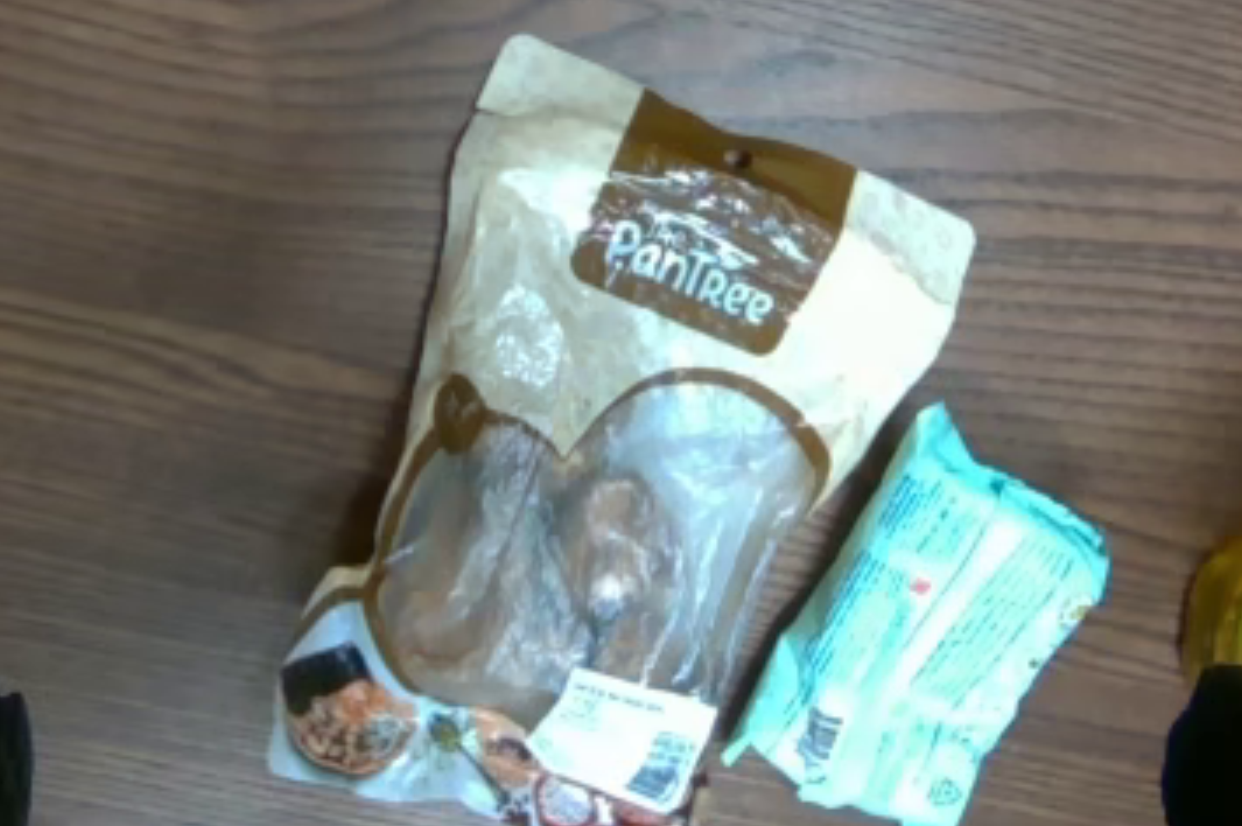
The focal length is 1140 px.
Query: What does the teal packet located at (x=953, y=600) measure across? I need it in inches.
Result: approx. 2.8in
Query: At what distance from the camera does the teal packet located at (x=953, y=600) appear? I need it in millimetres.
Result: approx. 339mm
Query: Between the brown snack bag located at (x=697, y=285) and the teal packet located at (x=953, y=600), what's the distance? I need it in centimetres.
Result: approx. 12.1cm
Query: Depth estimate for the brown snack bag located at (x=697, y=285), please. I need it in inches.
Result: approx. 13.3in
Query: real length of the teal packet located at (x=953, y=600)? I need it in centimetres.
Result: approx. 11.6cm
